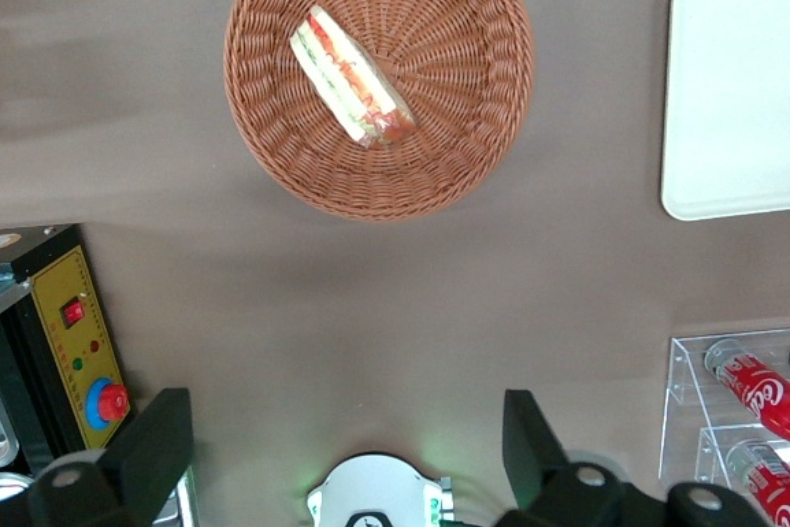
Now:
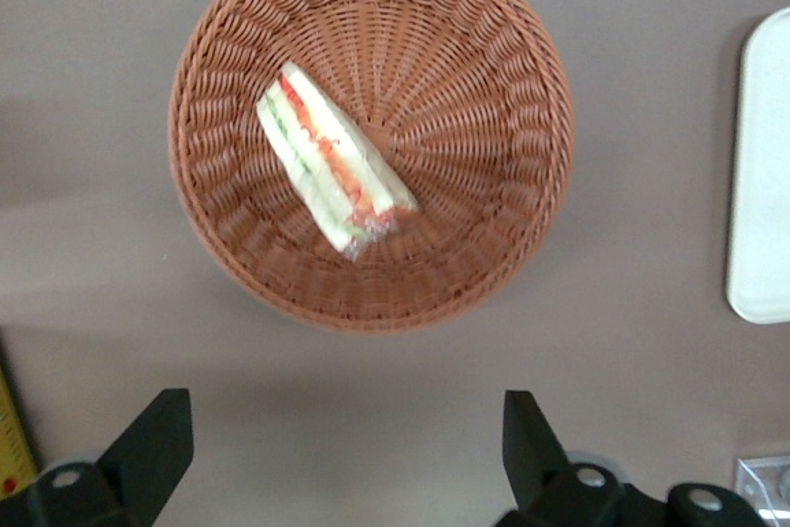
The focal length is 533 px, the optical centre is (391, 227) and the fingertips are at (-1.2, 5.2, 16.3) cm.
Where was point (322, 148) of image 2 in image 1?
[342, 68]
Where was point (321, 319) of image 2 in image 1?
[339, 208]
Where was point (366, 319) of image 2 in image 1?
[373, 209]
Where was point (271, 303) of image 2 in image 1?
[301, 195]
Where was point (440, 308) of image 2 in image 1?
[431, 200]
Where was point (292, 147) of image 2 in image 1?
[319, 69]
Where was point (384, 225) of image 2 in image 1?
[389, 123]
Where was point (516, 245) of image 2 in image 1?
[490, 150]
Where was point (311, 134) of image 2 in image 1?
[334, 59]
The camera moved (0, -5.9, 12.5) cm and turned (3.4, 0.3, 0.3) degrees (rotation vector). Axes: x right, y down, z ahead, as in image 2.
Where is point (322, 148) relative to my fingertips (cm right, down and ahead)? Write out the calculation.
Same point in image 1: (342, 68)
Lens distortion: small
With the camera's turn undone = (342, 68) rotated by (-3.4, -0.3, -0.3) degrees = (339, 102)
Parallax in y = 102 - 148 = -46 px
Pixels from centre = 102 - 227 = -125 px
Depth = (focal length * move down - pixels from centre * move ahead) / parallax = (533 * (-5.9) - (-125) * 12.5) / (-46) = (-3144.7 - (-1562.5)) / (-46) = -1582.2 / (-46) = 34.4 cm
Right of the camera = (x - centre x) * depth / focal length = (322 - 391) * 34.4 / 533 = -4.5 cm
Down from the camera = (y - centre y) * depth / focal length = (148 - 227) * 34.4 / 533 = -5.1 cm
From the fingertips = (right, down, depth) - fingertips = (-4.5, -5.1, 34.4) - (-1.2, 5.2, 16.3) = (-3.3, -10.3, 18.1) cm
Between the fingers? no
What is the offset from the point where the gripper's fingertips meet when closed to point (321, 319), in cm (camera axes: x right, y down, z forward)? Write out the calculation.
Same point in image 1: (339, 208)
Lens distortion: small
With the camera's turn undone = (339, 208) rotated by (-3.4, -0.3, -0.3) degrees = (336, 240)
Parallax in y = 240 - 319 = -79 px
Pixels from centre = 240 - 227 = 13 px
Depth = (focal length * move down - pixels from centre * move ahead) / parallax = (533 * (-5.9) - 13 * 12.5) / (-79) = (-3144.7 - 162.5) / (-79) = -3307.2 / (-79) = 41.9 cm
Right of the camera = (x - centre x) * depth / focal length = (321 - 391) * 41.9 / 533 = -5.5 cm
Down from the camera = (y - centre y) * depth / focal length = (319 - 227) * 41.9 / 533 = 7.2 cm
From the fingertips = (right, down, depth) - fingertips = (-5.5, 7.2, 41.9) - (-1.2, 5.2, 16.3) = (-4.3, 2.0, 25.6) cm
Between the fingers? no
